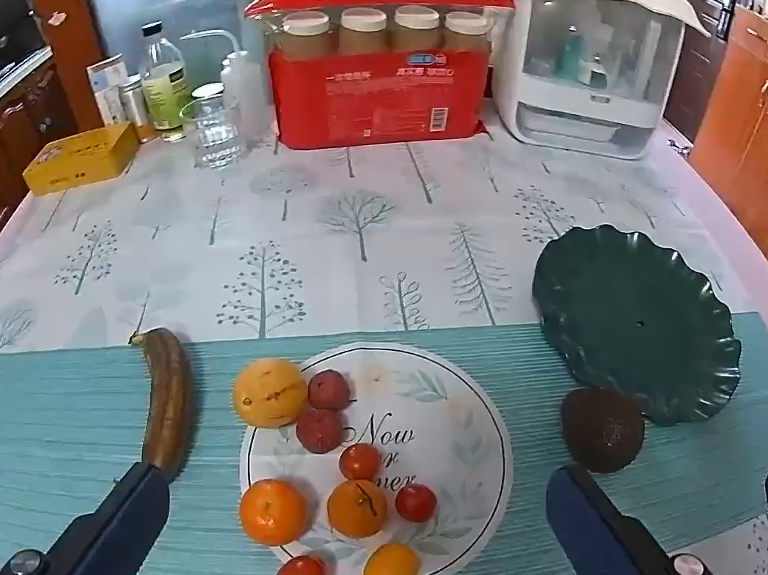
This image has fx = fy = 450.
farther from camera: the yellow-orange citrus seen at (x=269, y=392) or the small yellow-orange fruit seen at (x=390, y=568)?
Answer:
The yellow-orange citrus is the farther one.
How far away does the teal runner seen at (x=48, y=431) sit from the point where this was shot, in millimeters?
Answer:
338 millimeters or so.
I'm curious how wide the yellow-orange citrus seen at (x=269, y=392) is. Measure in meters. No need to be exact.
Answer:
0.05 meters wide.
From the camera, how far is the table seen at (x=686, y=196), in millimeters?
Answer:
Its depth is about 523 millimeters.
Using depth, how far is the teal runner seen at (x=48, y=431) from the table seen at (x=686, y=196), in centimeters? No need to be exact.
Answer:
That's roughly 86 centimeters.
